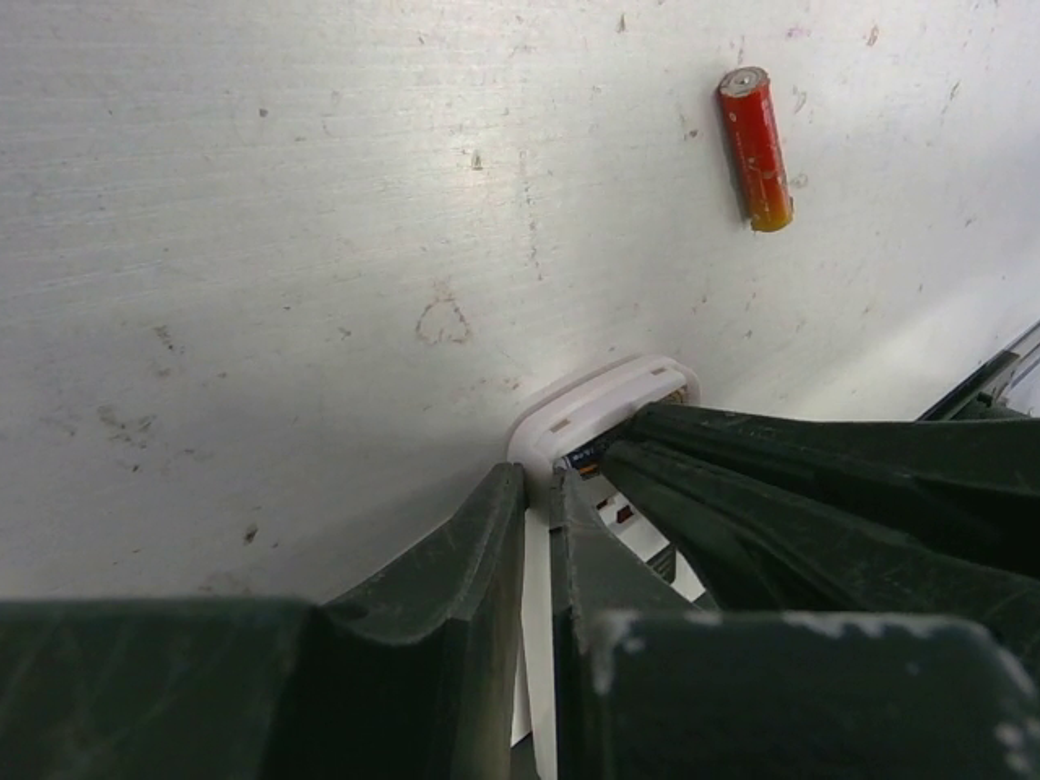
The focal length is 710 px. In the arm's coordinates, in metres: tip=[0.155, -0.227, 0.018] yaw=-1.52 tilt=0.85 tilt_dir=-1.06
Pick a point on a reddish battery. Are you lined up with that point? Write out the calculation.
Reddish battery: pixel (746, 98)
Spot straight below the gripper: (508, 459)
Offset right in the image ≈ 0.064 m
Offset up in the image ≈ 0.069 m
Image right, in the arm's axes = (cos(yaw), sin(yaw)) = (cos(-1.52), sin(-1.52)) = (0.051, -0.999)
Image up, in the arm's axes = (-sin(yaw), cos(yaw)) = (0.999, 0.051)
Move = offset right × image right + offset up × image up = 0.064 × (0.051, -0.999) + 0.069 × (0.999, 0.051) = (0.072, -0.060) m
New position = tip + move = (0.155, -0.227) + (0.072, -0.060) = (0.227, -0.287) m
Distance to move = √(0.072² + (-0.060)²) = 0.094 m
Lined up (within 0.02 m)? 0.094 ≥ 0.02, so no
